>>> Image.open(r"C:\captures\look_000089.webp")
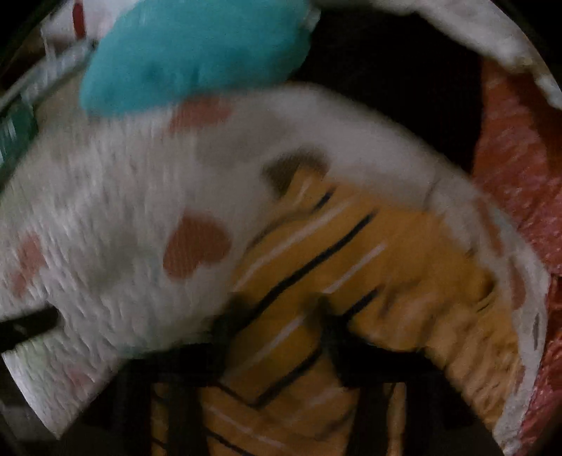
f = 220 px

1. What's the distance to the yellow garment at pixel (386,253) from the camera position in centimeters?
About 17.0 cm.
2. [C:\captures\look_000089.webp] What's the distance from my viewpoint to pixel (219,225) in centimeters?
About 18.5 cm.
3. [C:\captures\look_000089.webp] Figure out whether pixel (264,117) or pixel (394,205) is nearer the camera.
Pixel (394,205).
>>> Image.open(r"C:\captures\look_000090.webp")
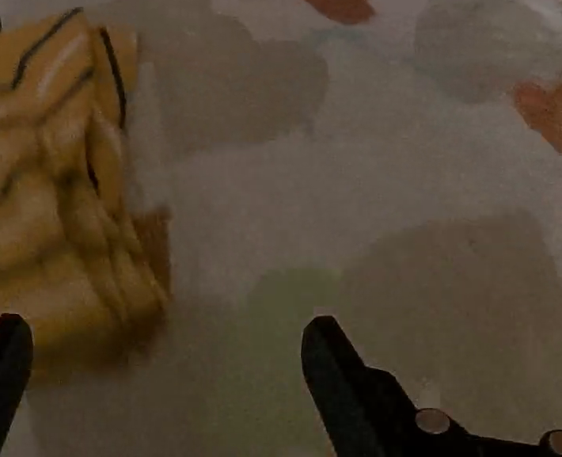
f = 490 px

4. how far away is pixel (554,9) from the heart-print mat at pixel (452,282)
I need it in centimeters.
About 24.1 cm.
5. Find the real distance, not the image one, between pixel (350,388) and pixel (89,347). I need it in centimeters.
About 16.3 cm.
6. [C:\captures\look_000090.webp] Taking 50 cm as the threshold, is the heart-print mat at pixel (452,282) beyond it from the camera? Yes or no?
No.
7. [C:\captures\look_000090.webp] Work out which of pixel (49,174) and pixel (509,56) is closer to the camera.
Pixel (49,174).
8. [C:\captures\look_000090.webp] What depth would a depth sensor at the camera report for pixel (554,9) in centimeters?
About 30.6 cm.
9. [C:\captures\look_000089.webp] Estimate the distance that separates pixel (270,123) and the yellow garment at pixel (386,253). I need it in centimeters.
About 19.5 cm.
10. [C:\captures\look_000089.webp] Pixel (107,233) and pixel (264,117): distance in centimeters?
About 22.3 cm.
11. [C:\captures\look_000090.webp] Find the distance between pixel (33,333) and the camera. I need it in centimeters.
About 19.3 cm.
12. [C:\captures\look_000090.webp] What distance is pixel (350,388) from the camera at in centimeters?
About 9.2 cm.
